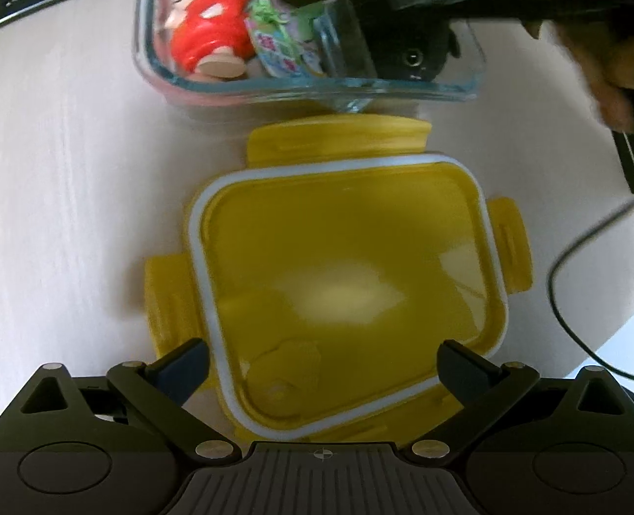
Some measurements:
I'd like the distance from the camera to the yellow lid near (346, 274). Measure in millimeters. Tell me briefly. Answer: In this image, the depth of the yellow lid near (346, 274) is roughly 195mm.
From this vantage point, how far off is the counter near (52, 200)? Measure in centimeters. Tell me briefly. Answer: From the viewpoint of this photo, the counter near (52, 200) is 15.6cm away.
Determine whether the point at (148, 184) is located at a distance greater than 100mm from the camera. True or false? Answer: True.
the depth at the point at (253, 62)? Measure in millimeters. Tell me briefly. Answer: In this image, the depth of the point at (253, 62) is roughly 171mm.
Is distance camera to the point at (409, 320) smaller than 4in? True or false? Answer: False.
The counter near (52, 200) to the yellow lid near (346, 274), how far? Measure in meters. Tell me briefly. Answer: A string stretched from the counter near (52, 200) to the yellow lid near (346, 274) would measure 0.165m.
